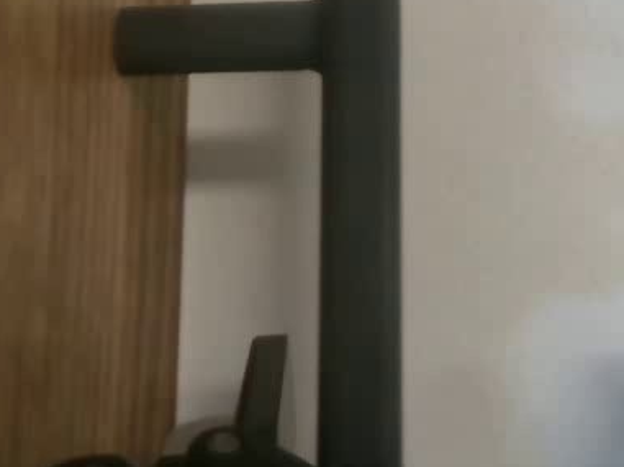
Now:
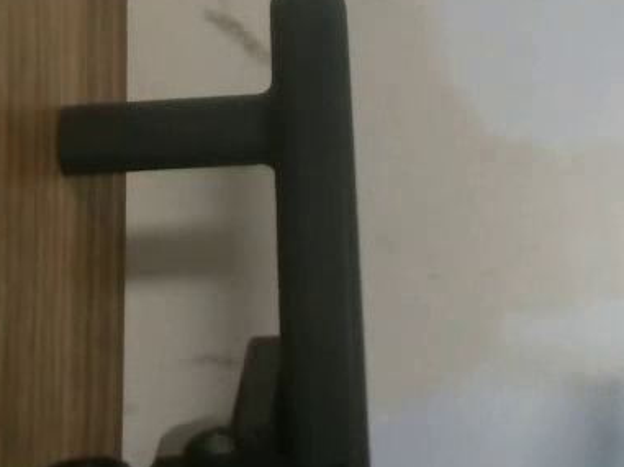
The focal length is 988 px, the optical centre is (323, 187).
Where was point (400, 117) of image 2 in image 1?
out of view
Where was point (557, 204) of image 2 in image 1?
out of view
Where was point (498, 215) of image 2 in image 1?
out of view
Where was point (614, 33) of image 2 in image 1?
out of view
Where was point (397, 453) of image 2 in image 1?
out of view
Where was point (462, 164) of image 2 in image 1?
out of view
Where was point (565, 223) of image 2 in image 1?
out of view
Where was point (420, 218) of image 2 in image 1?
out of view
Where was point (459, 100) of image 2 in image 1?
out of view
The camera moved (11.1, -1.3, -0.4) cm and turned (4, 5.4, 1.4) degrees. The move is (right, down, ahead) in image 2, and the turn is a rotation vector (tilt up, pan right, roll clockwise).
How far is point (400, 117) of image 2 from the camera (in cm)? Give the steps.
In image 1: out of view, so can't triangulate
Depth: about 25.3 cm
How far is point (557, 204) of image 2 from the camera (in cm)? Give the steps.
In image 1: out of view, so can't triangulate
Depth: about 24.5 cm
